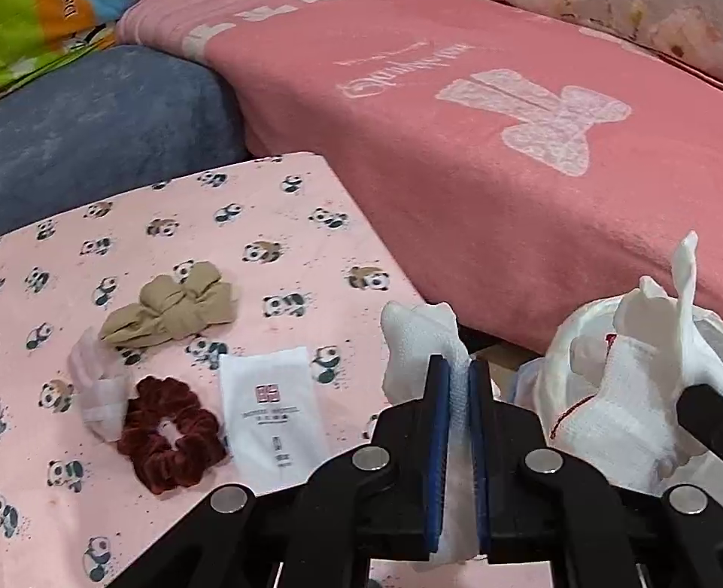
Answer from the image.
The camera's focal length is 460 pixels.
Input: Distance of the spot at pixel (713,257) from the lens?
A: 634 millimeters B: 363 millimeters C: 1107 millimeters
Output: B
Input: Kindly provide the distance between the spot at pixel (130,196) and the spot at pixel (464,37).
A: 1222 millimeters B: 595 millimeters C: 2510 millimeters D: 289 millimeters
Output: B
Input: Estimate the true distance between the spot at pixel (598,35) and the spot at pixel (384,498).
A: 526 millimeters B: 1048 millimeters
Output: B
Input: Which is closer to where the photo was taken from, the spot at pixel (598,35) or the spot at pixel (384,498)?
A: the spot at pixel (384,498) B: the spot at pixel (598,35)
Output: A
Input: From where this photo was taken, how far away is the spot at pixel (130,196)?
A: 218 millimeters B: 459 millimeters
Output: B
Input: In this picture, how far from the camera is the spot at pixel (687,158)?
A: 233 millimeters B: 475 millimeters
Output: B
